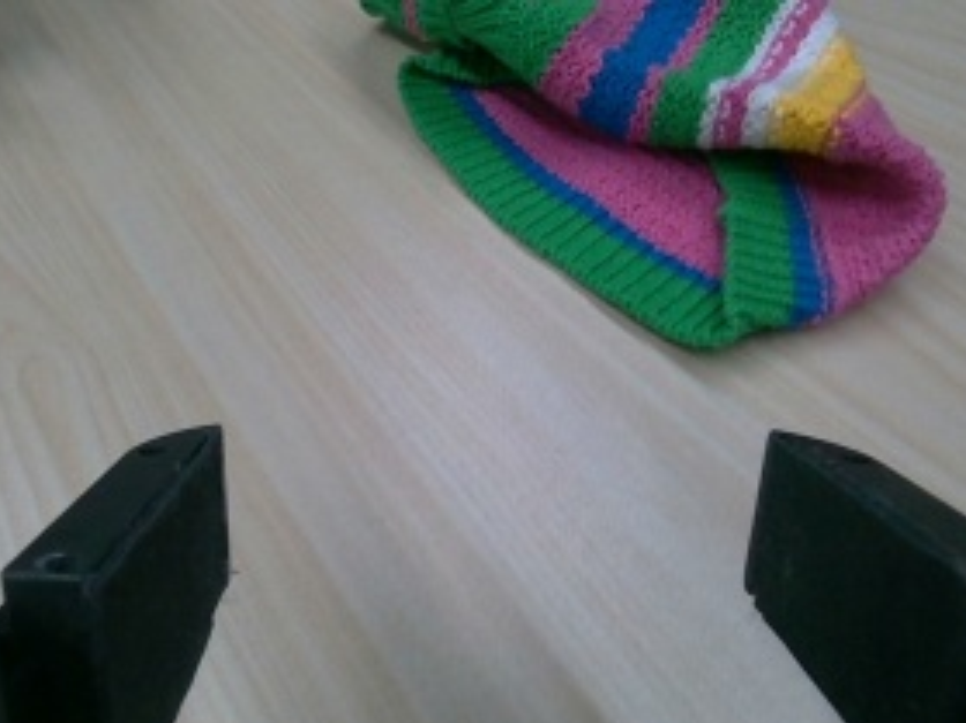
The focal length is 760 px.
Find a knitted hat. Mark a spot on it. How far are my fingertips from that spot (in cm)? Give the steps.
Where the fingertips would meet: at (473, 458), depth ~ 11.2 cm
Knitted hat: at (663, 129), depth ~ 20.6 cm
Ahead = object depth - fingertip depth = 20.6 - 11.2 = 9.4 cm
Right of the fingertips ~ 6.0 cm
Down from the fingertips ~ -8.5 cm
Total distance = sqrt(ahead**2 + right**2 + down**2) = sqrt(9.4**2 + 6.0**2 + (-8.5)**2) = 14.0 cm
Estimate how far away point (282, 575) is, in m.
0.156
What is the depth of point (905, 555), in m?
0.070
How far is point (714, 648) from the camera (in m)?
0.142
